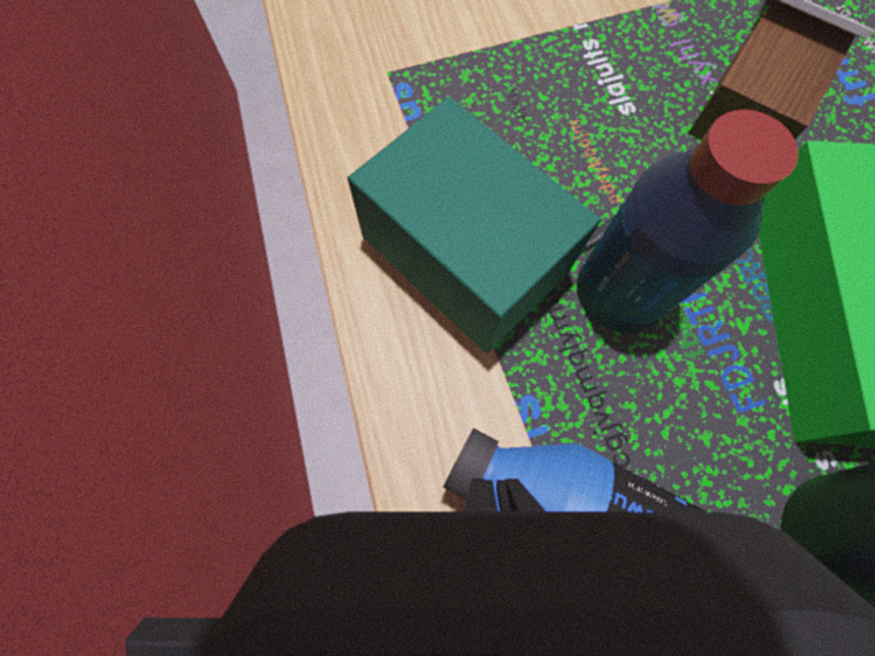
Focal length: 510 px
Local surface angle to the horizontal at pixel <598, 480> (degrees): 32 deg
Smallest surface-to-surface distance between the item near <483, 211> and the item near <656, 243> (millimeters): 5 mm
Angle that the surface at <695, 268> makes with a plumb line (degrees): 1 deg
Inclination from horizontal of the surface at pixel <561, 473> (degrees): 40 deg
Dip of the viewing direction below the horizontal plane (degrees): 71 deg
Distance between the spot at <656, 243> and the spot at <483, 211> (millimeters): 77 mm
